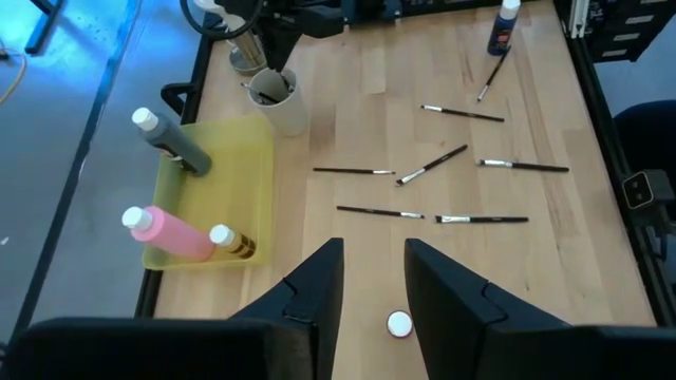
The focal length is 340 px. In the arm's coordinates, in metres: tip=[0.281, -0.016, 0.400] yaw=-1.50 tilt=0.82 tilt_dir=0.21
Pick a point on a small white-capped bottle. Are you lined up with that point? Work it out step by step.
Small white-capped bottle: pixel (398, 324)
Going straight down, the gripper lands at: (392, 330)
Error right in the picture ≈ 0.007 m
Error up in the picture ≈ 0.006 m
Picture right, in the arm's axes = (cos(yaw), sin(yaw)) = (cos(-1.50), sin(-1.50)) = (0.071, -0.997)
Picture up, in the arm's axes = (-sin(yaw), cos(yaw)) = (0.997, 0.071)
Move = error right * picture right + error up * picture up = 0.007 * (0.071, -0.997) + 0.006 * (0.997, 0.071) = (0.006, -0.007) m
Goal = tip + move = (0.281, -0.016) + (0.006, -0.007) = (0.287, -0.023) m
Distance to move = sqrt(0.006^2 + (-0.007)^2) = 0.009 m
Lined up (within 0.02 m)? 0.009 < 0.02, so yes
